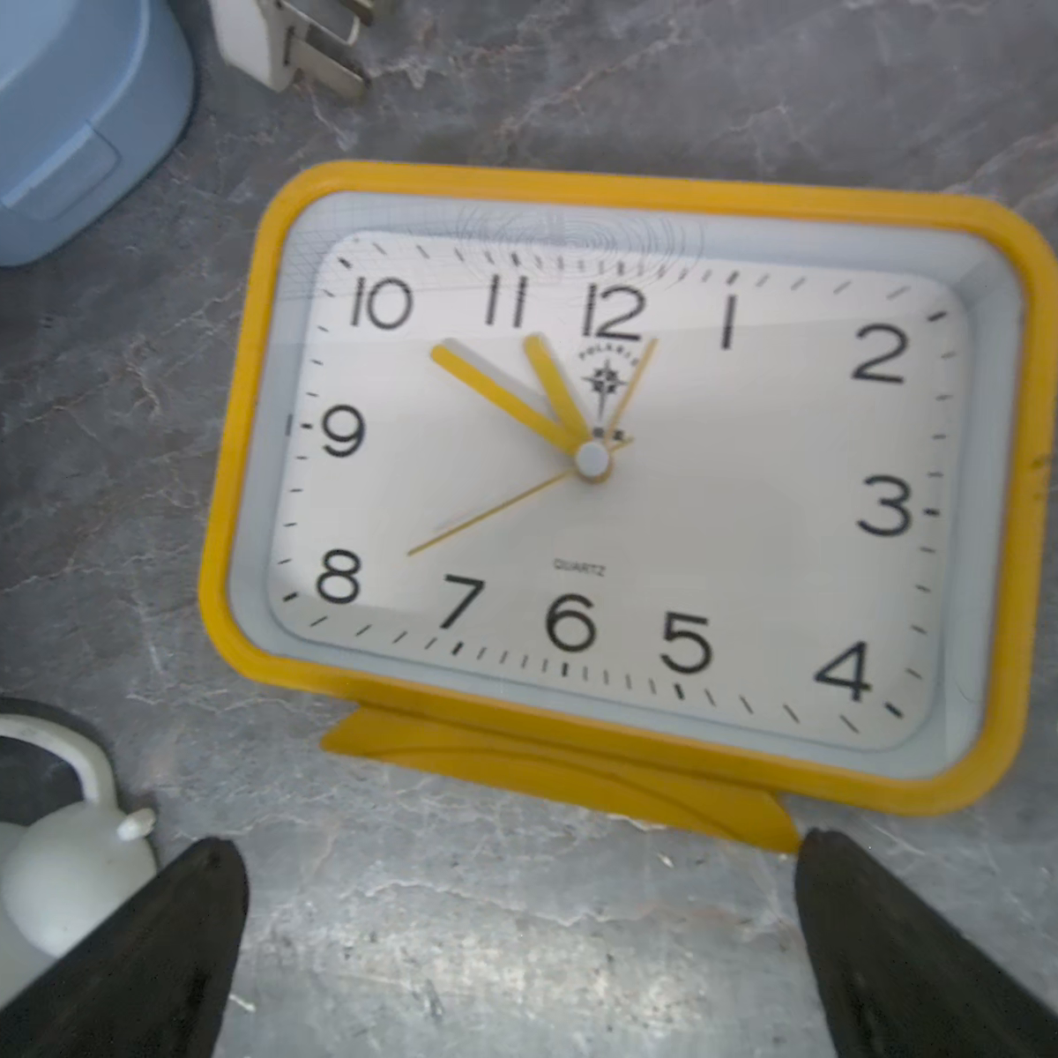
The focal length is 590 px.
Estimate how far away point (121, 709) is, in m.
0.16
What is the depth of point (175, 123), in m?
0.16
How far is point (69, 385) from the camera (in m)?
0.17
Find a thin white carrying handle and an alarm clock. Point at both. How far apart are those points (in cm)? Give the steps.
Thin white carrying handle: at (4, 725), depth ≈ 15.7 cm
Alarm clock: at (634, 479), depth ≈ 14.0 cm
Gap in the image plane ≈ 17.5 cm
Depth gap = 15.7 - 14.0 = 1.7 cm
Distance = sqrt(gap in the image plane^2 + depth gap^2) = sqrt(17.5^2 + 1.7^2) = 17.6 cm
